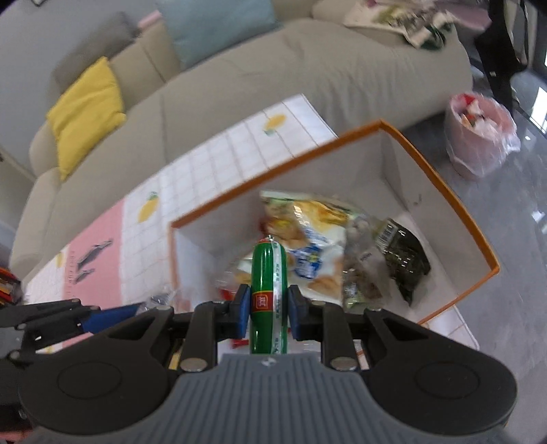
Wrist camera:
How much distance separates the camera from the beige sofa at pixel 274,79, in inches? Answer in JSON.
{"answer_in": 22.9}

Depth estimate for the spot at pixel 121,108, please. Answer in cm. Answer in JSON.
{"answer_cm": 84.6}

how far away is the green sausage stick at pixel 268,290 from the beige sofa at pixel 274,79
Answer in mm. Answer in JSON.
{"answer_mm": 617}

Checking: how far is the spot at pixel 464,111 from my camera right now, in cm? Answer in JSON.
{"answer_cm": 56.7}

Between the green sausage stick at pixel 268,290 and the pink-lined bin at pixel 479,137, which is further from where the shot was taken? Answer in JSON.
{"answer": "pink-lined bin"}

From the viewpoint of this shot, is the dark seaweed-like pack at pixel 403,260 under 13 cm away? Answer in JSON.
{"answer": false}

